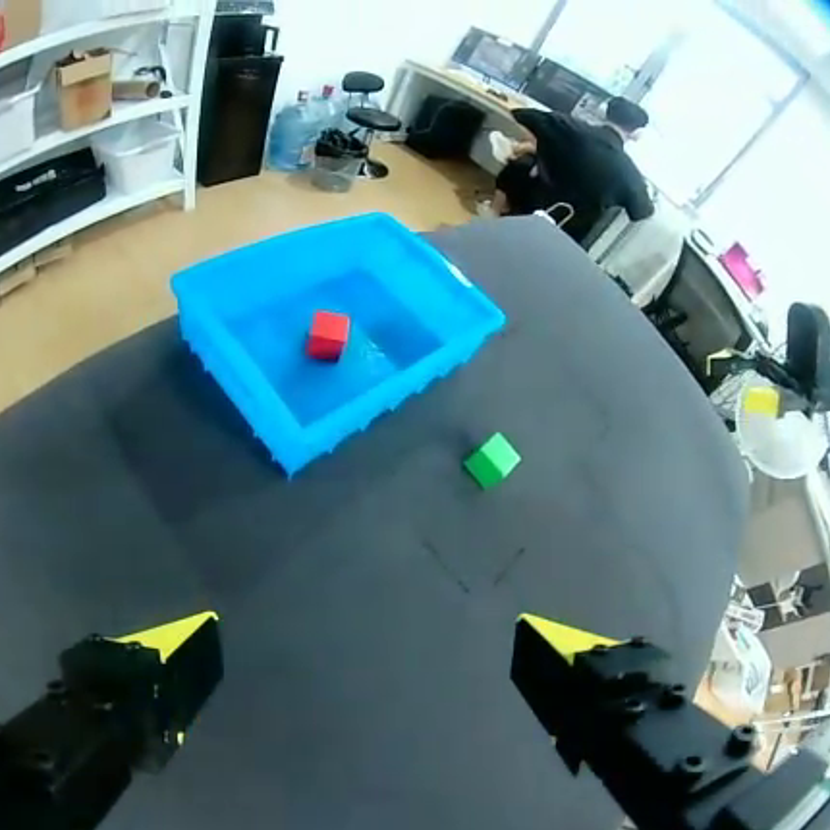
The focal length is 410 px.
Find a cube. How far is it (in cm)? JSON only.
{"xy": [329, 334], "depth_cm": 30.5}
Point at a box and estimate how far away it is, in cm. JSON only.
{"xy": [236, 348], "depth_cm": 23.6}
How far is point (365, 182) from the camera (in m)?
1.77
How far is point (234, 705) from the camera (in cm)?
21.8
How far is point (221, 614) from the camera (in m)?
0.24
